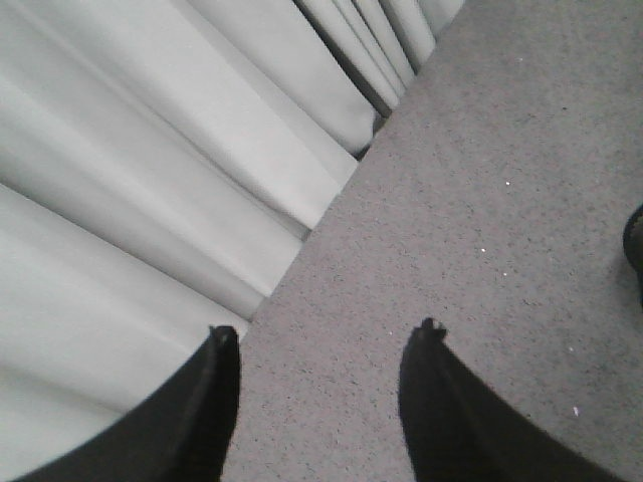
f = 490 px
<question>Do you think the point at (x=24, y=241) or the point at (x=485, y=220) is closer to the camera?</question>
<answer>the point at (x=24, y=241)</answer>
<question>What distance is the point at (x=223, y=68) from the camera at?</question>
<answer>53.8 centimetres</answer>
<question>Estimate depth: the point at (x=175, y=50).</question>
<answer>50.8 centimetres</answer>
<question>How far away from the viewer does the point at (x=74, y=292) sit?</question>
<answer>47.0 centimetres</answer>
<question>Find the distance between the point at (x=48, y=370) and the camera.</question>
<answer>50.6 centimetres</answer>
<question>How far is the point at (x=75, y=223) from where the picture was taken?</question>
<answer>49.2 centimetres</answer>
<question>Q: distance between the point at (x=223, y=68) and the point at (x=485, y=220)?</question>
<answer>33.6 centimetres</answer>
